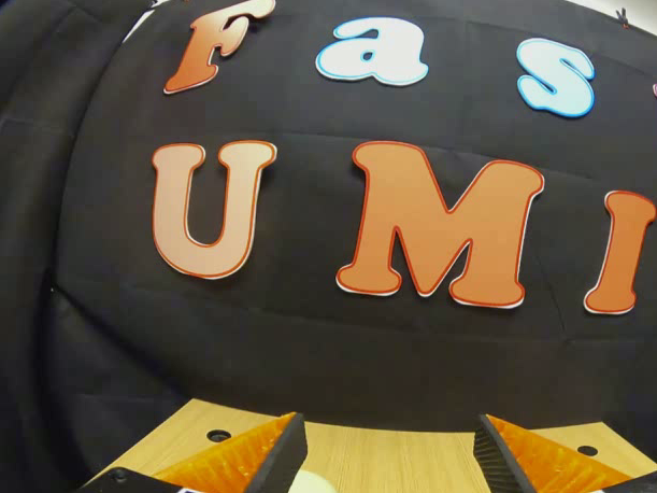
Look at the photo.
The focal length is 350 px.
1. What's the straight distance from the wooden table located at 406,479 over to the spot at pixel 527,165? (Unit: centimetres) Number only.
73.9
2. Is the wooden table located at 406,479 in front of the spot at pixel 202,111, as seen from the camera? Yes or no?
yes
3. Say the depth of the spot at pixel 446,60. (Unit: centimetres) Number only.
54.4
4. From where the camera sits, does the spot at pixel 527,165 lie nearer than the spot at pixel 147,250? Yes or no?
yes
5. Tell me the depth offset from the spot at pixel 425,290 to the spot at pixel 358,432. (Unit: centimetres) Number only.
9.8
